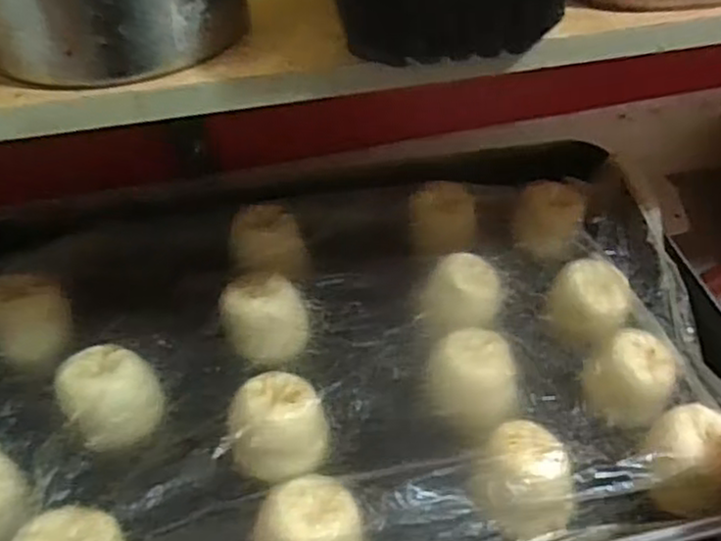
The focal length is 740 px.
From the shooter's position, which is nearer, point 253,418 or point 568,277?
point 253,418

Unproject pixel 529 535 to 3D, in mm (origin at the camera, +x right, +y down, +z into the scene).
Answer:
(97, 151, 414)

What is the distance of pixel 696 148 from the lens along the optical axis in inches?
33.18

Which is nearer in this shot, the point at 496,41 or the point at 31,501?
the point at 496,41

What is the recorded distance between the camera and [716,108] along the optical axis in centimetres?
83.8

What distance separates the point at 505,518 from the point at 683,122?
60.9 cm

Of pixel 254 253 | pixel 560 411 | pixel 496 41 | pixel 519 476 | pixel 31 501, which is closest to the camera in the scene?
pixel 496 41

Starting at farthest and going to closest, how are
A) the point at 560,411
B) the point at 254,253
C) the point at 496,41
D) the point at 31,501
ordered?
the point at 254,253 → the point at 31,501 → the point at 560,411 → the point at 496,41

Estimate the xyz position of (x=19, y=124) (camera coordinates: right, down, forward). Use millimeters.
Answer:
(-154, -67, 361)

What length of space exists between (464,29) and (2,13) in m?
0.20

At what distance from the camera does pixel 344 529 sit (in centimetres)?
41.2

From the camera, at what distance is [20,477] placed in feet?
1.64

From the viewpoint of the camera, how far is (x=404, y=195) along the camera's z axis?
64.7cm

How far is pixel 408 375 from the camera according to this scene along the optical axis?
478 mm

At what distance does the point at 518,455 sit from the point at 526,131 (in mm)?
518

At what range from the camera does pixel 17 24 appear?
1.130 ft

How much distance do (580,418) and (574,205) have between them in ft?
0.73

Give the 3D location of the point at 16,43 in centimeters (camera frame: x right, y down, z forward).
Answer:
(-15.2, -10.2, 35.3)

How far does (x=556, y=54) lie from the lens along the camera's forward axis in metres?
0.37

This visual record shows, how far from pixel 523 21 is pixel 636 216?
285 mm

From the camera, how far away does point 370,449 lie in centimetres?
44.8

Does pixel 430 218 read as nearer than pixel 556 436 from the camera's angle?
No

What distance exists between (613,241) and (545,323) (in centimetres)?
11.5
